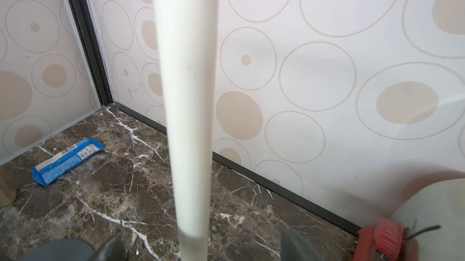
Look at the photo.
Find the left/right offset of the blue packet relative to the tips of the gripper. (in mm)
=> 281 millimeters to the left
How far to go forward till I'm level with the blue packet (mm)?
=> approx. 301 millimeters
